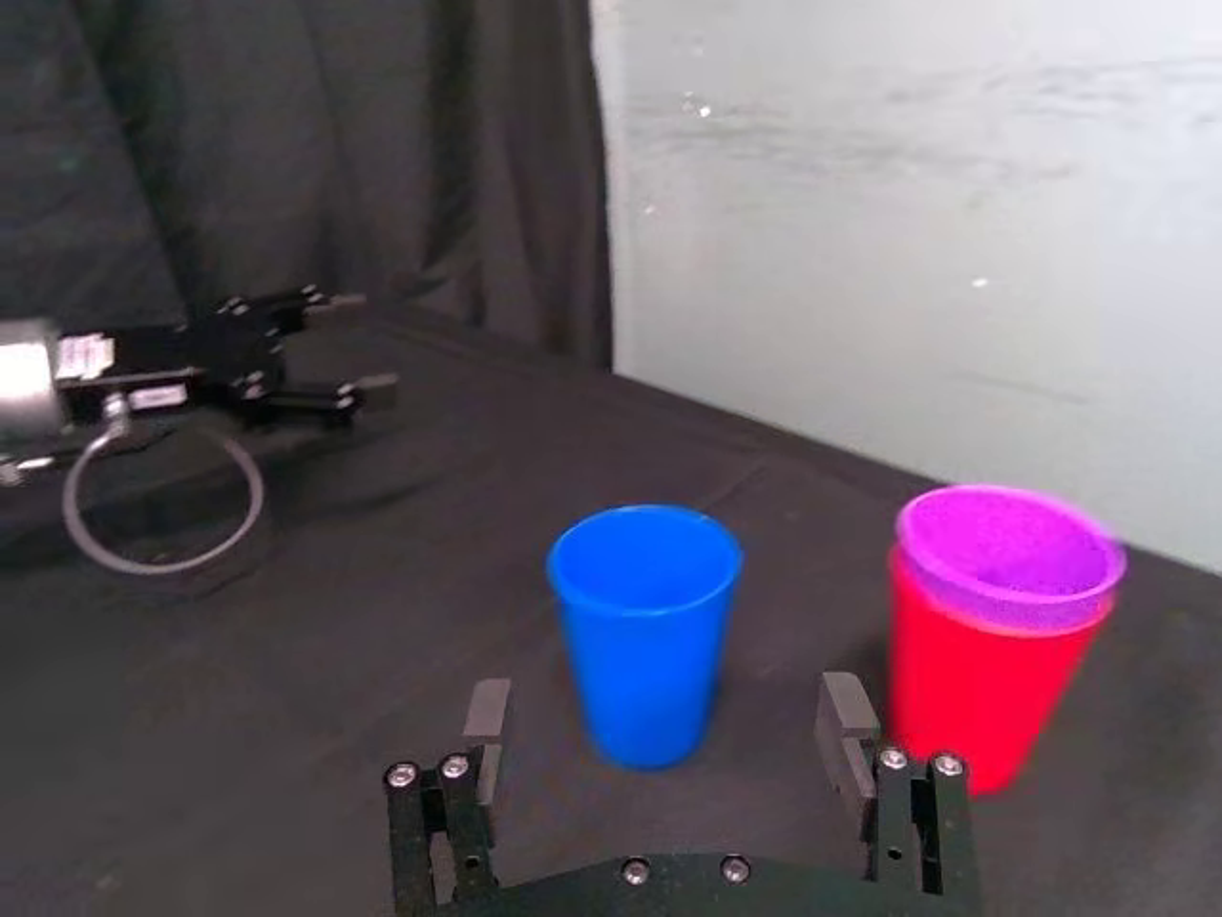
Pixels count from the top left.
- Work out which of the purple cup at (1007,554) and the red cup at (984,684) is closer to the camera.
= red cup
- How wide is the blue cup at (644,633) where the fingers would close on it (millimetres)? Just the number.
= 56
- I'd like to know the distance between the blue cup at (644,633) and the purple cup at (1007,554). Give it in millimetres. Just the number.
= 138
